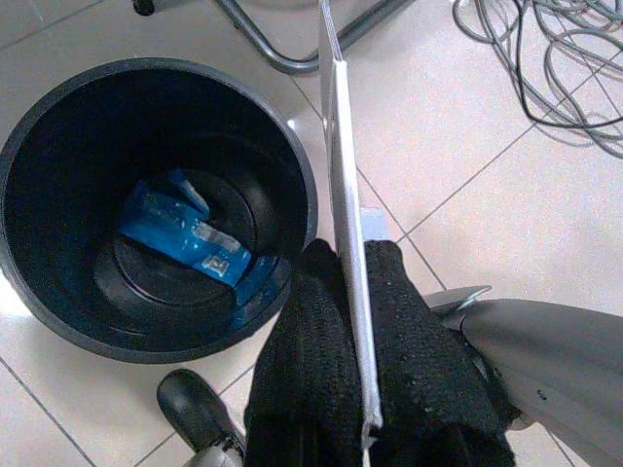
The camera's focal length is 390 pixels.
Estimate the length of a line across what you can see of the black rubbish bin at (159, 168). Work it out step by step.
Physical span ≈ 25.8 cm
Edges: (159, 57), (159, 363)
Span in the image = 363 - 57 = 306 px
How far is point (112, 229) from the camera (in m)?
0.543
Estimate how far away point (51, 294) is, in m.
0.327
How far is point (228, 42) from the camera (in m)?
0.601
